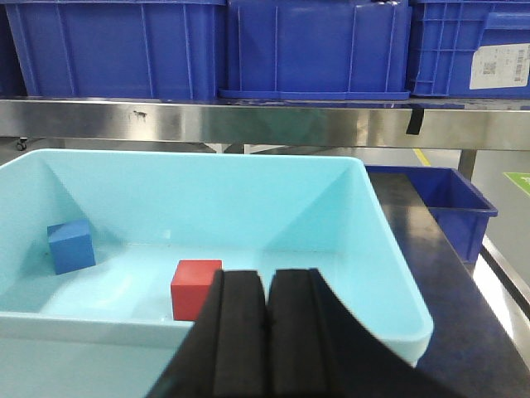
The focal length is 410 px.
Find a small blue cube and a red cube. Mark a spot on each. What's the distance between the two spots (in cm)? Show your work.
Small blue cube: pixel (69, 247), depth ≈ 37.4 cm
Red cube: pixel (193, 288), depth ≈ 29.9 cm
Gap across the image ≈ 12.6 cm
Depth gap = 37.4 - 29.9 = 7.5 cm
Distance = √(gap across the image² + depth gap²) = √(12.6² + 7.5²) = 14.7 cm
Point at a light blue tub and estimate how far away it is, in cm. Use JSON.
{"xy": [382, 249], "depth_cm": 25.5}
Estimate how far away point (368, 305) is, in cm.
27.6
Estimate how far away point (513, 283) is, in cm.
108.8
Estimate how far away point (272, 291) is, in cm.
10.0
